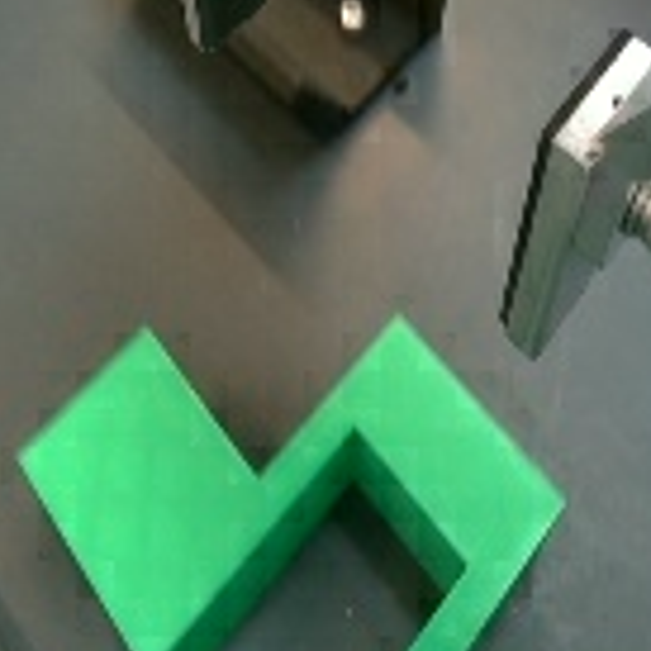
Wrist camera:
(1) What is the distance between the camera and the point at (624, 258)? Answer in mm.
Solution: 261 mm
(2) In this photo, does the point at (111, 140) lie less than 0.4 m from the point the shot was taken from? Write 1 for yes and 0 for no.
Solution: 1
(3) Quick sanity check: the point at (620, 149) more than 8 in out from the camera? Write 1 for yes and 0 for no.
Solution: 0
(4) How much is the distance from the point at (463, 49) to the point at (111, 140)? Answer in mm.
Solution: 143 mm
